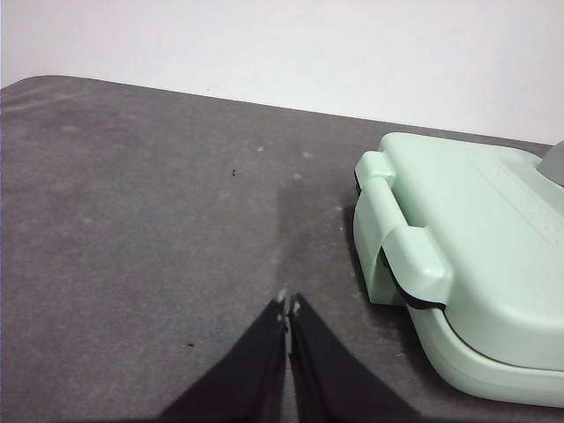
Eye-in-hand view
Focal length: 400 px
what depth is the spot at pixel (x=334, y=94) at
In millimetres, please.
Estimated at 706 mm.
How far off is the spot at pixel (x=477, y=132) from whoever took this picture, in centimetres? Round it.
75 cm from the camera.
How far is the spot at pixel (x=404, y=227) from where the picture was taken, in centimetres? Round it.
Roughly 27 cm.
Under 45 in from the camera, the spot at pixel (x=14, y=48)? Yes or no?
yes
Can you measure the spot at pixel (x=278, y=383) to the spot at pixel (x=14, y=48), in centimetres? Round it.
About 77 cm.
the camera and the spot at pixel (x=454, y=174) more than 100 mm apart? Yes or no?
yes
